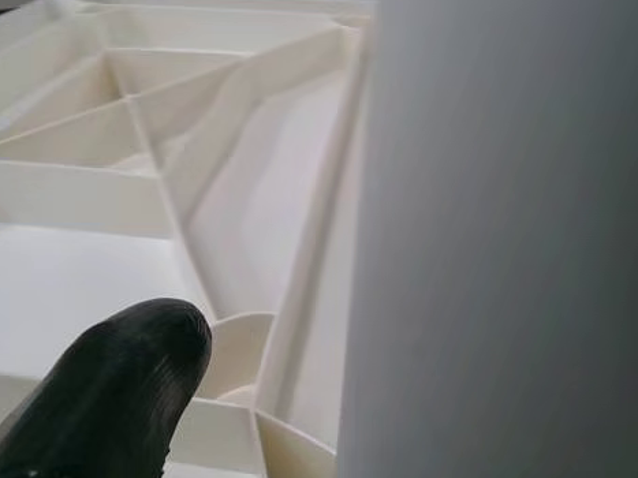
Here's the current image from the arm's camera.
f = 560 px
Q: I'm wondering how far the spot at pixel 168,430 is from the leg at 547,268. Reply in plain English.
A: Around 0.055 meters, point to point.
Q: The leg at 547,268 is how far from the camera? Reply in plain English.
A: 0.067 meters from the camera.
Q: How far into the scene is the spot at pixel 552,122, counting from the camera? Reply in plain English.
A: Estimated at 0.067 meters.
